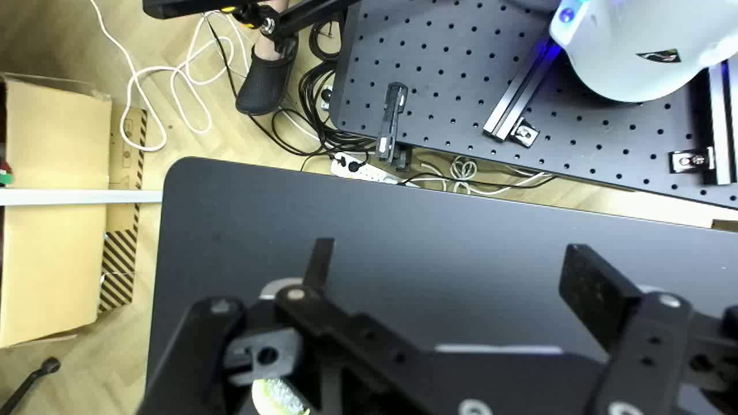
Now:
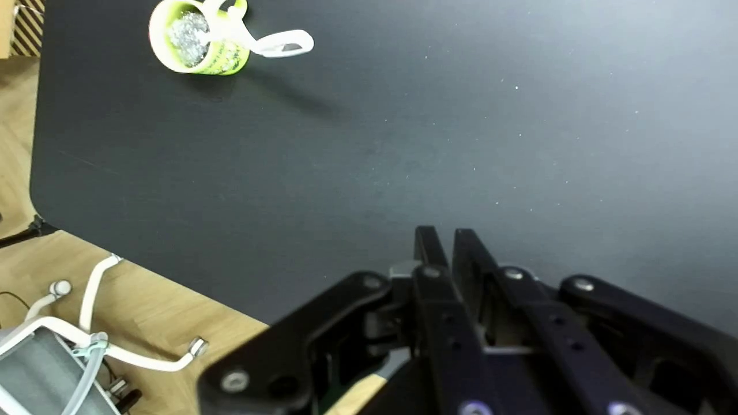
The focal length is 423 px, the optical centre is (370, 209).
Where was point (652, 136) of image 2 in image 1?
out of view
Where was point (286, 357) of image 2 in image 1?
on the gripper
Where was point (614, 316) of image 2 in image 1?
on the gripper
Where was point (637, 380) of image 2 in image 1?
on the gripper
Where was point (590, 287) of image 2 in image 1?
on the gripper
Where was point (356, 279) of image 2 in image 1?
on the gripper
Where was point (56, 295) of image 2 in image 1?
out of view
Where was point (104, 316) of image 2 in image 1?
out of view
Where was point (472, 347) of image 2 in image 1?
on the gripper
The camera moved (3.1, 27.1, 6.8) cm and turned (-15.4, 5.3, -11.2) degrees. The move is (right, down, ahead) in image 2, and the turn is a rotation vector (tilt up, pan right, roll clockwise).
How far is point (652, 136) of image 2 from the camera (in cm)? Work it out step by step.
In image 1: out of view, so can't triangulate
Depth by eye ≈ 51.8 cm
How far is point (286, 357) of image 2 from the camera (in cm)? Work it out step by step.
In image 1: it moves with the camera, so can't triangulate
Depth by eye ≈ 9.0 cm
